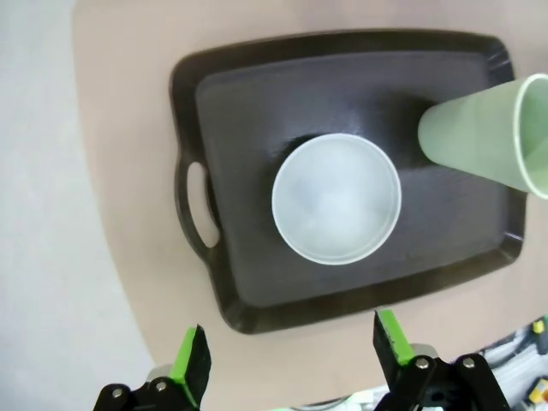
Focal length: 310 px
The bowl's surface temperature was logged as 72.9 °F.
[request] Please check if the white bowl @ 336,199's width goes beyond 0.09 metres.
[reply] yes
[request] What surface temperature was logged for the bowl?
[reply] 72.9 °F
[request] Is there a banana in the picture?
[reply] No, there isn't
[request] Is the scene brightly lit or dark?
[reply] Brightly lit
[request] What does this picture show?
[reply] A white bowl and a pale green cup sit on a dark tray, with black and bright green gripper fingers at the bottom edge.
